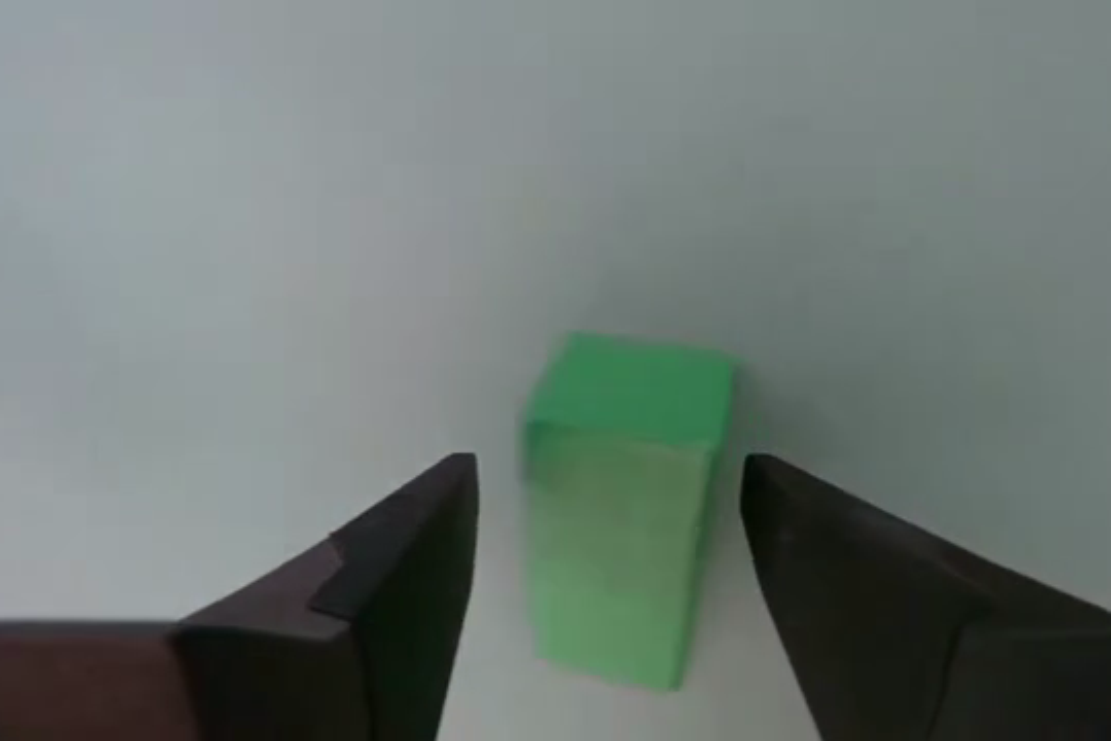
- Give me the width of the green block near (628,412), please. Answer in inches. Roughly is fine.
= 1
- Looking at this photo, what's the depth of the green block near (628,412) (inches)? Roughly is fine.
= 4
